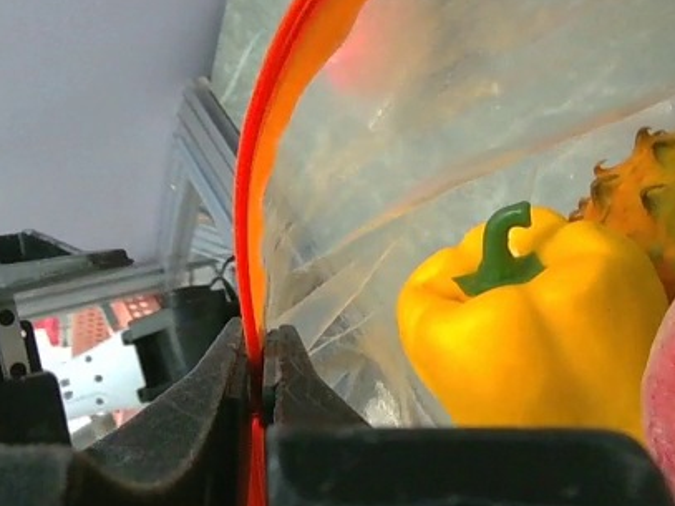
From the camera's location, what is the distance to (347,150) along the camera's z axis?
49.1 cm

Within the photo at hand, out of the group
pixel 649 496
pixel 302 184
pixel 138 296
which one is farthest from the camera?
pixel 138 296

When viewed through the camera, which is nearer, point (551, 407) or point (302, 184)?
point (551, 407)

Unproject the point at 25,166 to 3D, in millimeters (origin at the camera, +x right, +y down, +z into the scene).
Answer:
(-327, -90, 658)

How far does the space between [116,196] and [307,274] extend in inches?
12.79

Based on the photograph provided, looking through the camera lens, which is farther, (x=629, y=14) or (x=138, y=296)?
(x=138, y=296)

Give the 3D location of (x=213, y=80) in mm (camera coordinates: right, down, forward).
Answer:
(-125, -173, 645)

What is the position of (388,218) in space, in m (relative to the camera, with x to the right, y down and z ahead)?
(0.035, -0.025, 0.466)

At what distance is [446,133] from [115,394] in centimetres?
30.1

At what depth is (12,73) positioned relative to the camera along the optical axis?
57.6cm

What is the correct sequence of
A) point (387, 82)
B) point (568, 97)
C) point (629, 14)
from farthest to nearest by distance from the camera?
point (387, 82), point (568, 97), point (629, 14)

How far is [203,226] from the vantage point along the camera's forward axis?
0.782m

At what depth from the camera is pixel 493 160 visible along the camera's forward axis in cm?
37.9

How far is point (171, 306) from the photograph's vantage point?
0.488m

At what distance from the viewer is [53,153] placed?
66.6cm

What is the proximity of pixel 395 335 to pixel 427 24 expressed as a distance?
0.712ft

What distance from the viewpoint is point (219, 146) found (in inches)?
25.76

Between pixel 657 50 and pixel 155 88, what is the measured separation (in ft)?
1.682

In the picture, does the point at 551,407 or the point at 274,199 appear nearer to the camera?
the point at 551,407

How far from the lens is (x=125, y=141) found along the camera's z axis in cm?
70.6

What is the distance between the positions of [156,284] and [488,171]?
22.25 inches

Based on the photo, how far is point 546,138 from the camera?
13.72 inches

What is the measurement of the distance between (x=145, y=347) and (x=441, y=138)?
26.1 cm
